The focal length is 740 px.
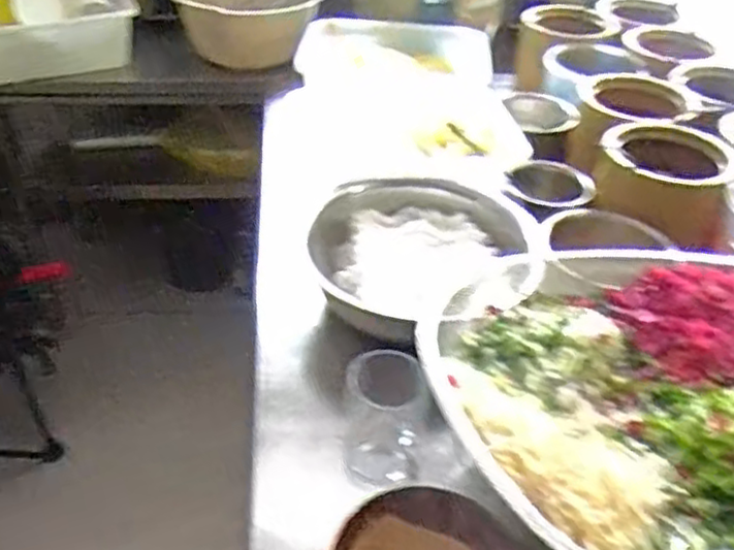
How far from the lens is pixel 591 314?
80.1 centimetres

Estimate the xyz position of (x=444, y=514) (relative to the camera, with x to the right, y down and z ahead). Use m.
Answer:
(0.067, 0.210, 0.666)

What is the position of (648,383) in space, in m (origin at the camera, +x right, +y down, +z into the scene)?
(0.281, 0.108, 0.769)

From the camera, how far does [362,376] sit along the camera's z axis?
73.4cm

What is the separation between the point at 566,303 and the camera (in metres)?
0.820

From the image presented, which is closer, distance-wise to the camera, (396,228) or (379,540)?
(379,540)

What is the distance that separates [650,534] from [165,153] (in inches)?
61.03

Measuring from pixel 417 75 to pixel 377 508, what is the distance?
42.87 inches

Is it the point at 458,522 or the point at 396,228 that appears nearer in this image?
the point at 458,522

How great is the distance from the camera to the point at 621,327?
2.693ft

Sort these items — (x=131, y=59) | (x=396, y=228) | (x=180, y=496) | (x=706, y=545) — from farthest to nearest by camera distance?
(x=180, y=496) → (x=131, y=59) → (x=396, y=228) → (x=706, y=545)

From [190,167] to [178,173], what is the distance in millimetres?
51

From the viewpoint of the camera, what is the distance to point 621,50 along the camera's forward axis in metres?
1.344

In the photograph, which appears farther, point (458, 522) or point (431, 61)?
point (431, 61)

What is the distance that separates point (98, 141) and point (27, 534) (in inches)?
37.91

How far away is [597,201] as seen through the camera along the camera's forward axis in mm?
1056

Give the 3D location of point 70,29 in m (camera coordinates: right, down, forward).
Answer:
(-0.598, -0.496, 1.431)

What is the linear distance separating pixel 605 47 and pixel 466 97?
31.3 cm

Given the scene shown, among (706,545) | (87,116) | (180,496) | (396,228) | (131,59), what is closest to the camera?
(706,545)

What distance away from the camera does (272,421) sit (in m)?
0.822

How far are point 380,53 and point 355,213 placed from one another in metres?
0.633

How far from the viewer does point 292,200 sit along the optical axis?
174.4 cm

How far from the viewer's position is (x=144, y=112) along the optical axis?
1.689 m
